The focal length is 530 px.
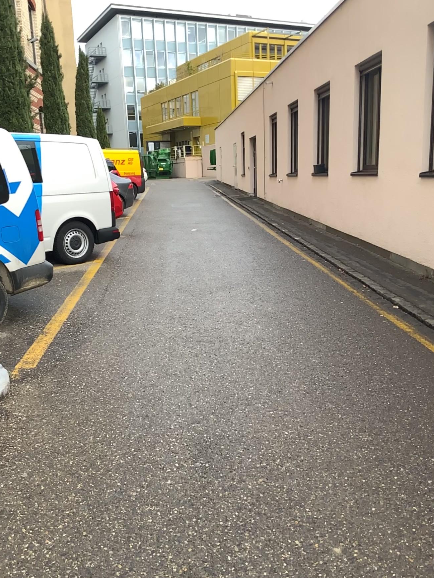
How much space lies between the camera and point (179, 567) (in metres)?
2.04

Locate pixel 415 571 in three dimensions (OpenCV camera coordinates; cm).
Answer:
(76, 108, 202)

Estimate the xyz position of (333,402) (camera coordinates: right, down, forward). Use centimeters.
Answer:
(74, 73, 338)

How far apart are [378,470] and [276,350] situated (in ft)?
5.63

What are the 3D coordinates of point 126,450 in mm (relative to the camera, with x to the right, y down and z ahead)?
(-486, 871, 2844)

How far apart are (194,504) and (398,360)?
229 cm

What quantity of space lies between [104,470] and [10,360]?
176cm

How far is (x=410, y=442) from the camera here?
291cm

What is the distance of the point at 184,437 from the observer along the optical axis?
297 cm

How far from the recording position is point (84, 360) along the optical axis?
406 centimetres

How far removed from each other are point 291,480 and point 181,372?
4.70 ft

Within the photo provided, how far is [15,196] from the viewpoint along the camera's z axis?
488 cm

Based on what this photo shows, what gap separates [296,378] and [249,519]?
157cm

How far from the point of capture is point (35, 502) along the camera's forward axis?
7.92 ft

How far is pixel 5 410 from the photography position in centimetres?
327

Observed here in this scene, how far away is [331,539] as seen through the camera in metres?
2.18

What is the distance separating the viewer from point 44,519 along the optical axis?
2.30 m

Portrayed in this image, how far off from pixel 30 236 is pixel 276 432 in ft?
10.3
